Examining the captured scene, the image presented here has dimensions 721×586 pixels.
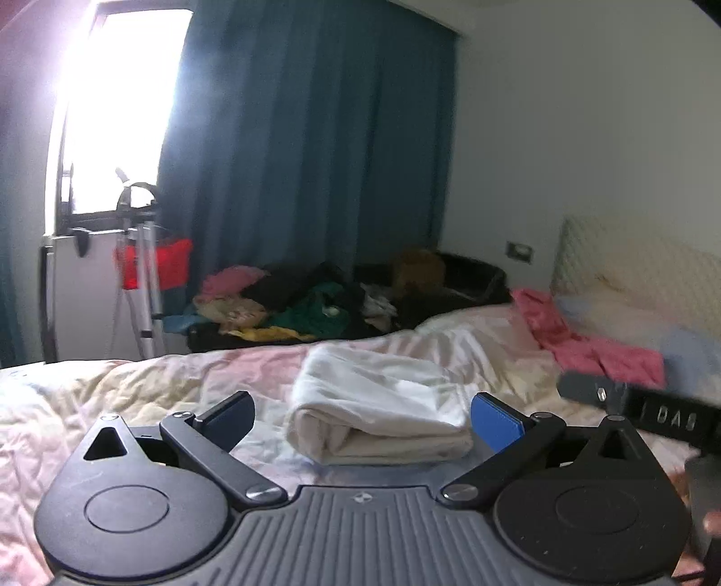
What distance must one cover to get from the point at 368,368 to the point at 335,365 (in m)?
0.083

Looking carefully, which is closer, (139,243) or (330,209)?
(139,243)

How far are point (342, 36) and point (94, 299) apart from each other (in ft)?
6.798

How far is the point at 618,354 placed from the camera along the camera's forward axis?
0.834 metres

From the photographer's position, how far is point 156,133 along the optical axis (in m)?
1.343

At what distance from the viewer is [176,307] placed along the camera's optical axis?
1456 millimetres

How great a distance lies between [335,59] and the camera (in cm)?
154.2

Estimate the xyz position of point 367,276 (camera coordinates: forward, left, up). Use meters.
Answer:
(1.997, -0.011, 0.238)

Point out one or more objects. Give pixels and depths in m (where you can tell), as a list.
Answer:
- tripod [144,270]: 1.061 m
- pale bedspread [135,396]: 0.558 m
- white garment [378,405]

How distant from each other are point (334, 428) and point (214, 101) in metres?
1.689

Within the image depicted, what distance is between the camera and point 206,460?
70mm

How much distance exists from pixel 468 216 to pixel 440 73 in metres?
1.088

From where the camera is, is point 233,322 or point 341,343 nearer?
point 341,343

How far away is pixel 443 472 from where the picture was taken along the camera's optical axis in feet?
1.665

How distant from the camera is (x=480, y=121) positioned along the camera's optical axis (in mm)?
1813

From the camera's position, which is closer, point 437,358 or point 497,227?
point 437,358

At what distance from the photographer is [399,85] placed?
5.830ft

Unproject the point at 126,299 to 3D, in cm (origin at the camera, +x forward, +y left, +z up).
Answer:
(113.2, 98.7, 7.1)
